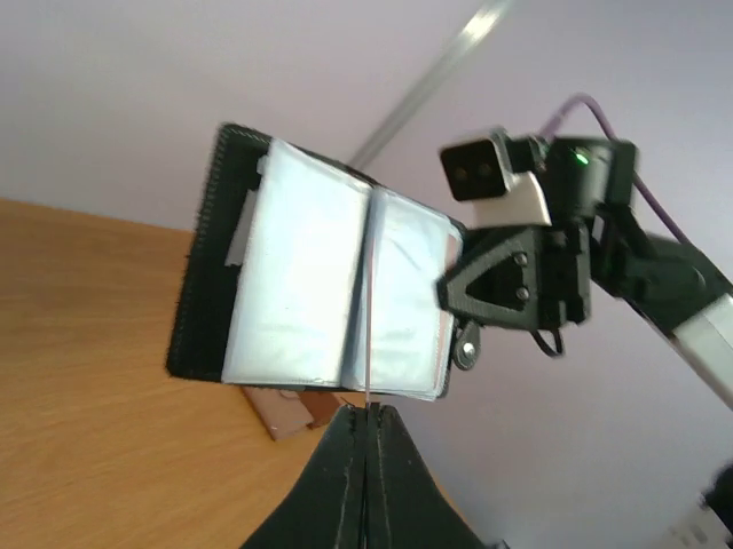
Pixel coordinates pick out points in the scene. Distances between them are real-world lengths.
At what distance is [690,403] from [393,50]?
0.747 m

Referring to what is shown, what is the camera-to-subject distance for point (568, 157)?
1.084 feet

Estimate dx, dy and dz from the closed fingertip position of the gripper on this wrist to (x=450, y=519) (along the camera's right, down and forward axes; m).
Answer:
(0.010, -0.004, -0.041)

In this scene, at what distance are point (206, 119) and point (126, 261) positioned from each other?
23.7 centimetres

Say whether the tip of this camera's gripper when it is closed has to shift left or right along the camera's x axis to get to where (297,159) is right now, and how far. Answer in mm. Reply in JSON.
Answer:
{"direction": "left", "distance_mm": 27}

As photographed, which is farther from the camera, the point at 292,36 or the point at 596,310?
the point at 596,310

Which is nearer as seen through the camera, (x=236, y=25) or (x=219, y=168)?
(x=219, y=168)

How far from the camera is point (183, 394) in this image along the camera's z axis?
53.4 cm

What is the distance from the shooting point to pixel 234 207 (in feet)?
0.565

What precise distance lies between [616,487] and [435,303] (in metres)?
0.688

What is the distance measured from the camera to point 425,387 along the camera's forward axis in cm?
23.0

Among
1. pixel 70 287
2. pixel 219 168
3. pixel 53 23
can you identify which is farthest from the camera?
pixel 70 287

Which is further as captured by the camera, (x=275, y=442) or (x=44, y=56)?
(x=275, y=442)

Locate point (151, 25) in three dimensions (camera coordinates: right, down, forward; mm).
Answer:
(-246, -287, 517)

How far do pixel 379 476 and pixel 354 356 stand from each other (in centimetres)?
13.5

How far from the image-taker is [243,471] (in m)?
0.511

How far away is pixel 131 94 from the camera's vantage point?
562mm

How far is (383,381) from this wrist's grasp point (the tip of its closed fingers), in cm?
11.8

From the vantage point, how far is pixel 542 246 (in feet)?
0.921

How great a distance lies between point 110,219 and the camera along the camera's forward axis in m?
0.677

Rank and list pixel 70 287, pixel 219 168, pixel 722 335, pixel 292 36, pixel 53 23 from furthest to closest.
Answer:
pixel 292 36 > pixel 70 287 > pixel 53 23 > pixel 722 335 > pixel 219 168

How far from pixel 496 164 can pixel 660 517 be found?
27.96 inches

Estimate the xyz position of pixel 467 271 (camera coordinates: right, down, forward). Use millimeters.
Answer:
(57, 0, 245)

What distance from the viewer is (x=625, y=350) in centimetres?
71.8

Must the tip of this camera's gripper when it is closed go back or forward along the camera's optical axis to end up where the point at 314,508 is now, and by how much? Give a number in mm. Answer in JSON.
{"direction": "back", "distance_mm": 39}

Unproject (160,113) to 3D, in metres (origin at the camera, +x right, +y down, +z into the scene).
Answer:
(-0.275, -0.215, 0.607)

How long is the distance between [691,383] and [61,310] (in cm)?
86.6
